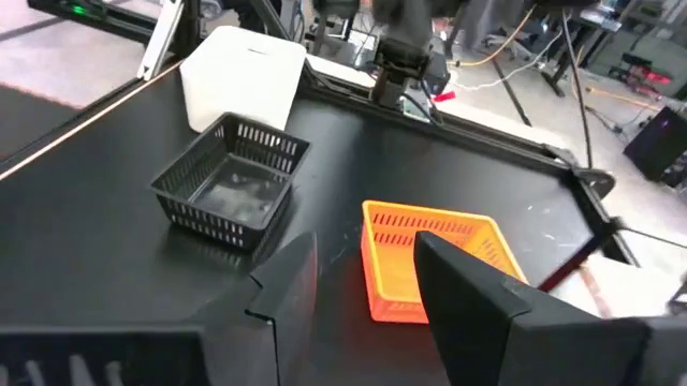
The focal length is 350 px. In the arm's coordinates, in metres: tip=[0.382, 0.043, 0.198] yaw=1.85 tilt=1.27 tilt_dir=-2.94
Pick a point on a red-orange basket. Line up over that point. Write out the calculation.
Red-orange basket: at (392, 220)
Spot straight below the gripper: below the image
Error right in the image ≈ 0.082 m
Error up in the image ≈ 0.200 m
Image right, in the arm's axes = (cos(yaw), sin(yaw)) = (cos(1.85), sin(1.85)) = (-0.276, 0.961)
Image up, in the arm's axes = (-sin(yaw), cos(yaw)) = (-0.961, -0.276)
Move = error right × image right + error up × image up = 0.082 × (-0.276, 0.961) + 0.200 × (-0.961, -0.276) = (-0.215, 0.024) m
New position = tip + move = (0.382, 0.043) + (-0.215, 0.024) = (0.167, 0.067) m
Distance to move = √((-0.215)² + 0.024²) = 0.216 m
Lined up already (within 0.02 m)? 0.216 ≥ 0.02, so no
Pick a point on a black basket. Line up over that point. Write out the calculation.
Black basket: at (222, 188)
Spot straight below the gripper: below the image
Error right in the image ≈ -0.103 m
Error up in the image ≈ 0.240 m
Image right, in the arm's axes = (cos(yaw), sin(yaw)) = (cos(1.85), sin(1.85)) = (-0.276, 0.961)
Image up, in the arm's axes = (-sin(yaw), cos(yaw)) = (-0.961, -0.276)
Move = error right × image right + error up × image up = -0.103 × (-0.276, 0.961) + 0.240 × (-0.961, -0.276) = (-0.202, -0.165) m
New position = tip + move = (0.382, 0.043) + (-0.202, -0.165) = (0.180, -0.122) m
Distance to move = √((-0.202)² + (-0.165)²) = 0.261 m
Lined up already (within 0.02 m)? 0.261 ≥ 0.02, so no
